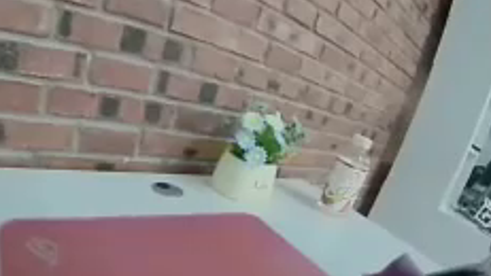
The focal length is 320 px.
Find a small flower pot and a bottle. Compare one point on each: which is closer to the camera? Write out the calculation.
Small flower pot: pixel (247, 185), depth ~ 59.6 cm
Bottle: pixel (341, 187), depth ~ 65.6 cm
Compare the depths: 59.6 < 65.6
Closer to the camera: small flower pot
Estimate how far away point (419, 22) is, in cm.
101.4
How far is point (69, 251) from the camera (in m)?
0.322
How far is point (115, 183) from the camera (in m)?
0.518
